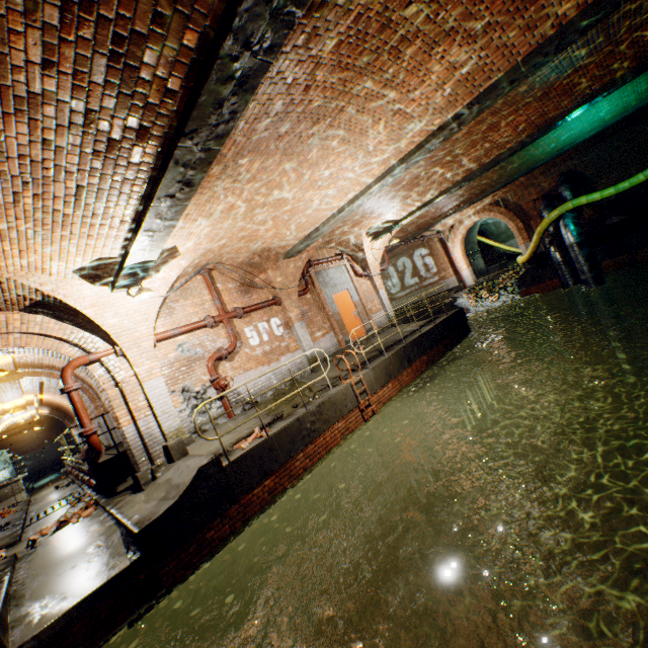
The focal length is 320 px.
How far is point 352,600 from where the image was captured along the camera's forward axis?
7.39 metres

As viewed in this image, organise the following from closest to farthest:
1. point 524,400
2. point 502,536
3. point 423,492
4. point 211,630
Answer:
point 211,630, point 502,536, point 423,492, point 524,400

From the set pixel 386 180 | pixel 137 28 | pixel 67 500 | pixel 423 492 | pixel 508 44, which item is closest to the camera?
pixel 137 28

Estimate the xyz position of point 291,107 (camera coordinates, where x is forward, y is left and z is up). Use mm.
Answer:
(4438, 451, 2961)

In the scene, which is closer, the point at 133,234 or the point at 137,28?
the point at 137,28

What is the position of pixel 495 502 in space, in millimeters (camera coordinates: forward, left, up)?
(9484, -5024, -5231)

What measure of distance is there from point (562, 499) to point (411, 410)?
454 centimetres

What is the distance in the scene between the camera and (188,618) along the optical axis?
5.43m

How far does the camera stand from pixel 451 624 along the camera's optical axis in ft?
22.3

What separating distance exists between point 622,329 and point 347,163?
1353 centimetres

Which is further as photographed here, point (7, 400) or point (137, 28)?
point (7, 400)

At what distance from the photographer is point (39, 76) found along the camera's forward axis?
9.12ft

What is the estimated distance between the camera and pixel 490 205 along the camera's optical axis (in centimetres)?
1930

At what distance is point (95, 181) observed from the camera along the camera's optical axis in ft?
13.4

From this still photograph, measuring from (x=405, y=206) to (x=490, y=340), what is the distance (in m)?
11.6

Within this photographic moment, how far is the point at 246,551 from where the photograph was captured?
20.7 ft

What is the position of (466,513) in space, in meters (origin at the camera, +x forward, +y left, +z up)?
(9.27, -4.07, -5.43)

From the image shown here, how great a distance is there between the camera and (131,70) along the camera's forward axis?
292cm

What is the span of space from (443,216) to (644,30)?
9.74 meters

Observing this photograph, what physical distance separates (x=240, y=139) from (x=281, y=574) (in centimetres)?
792

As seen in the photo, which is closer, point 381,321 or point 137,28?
point 137,28

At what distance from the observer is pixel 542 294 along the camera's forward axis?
16906mm

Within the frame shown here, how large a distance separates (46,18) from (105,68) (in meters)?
0.46
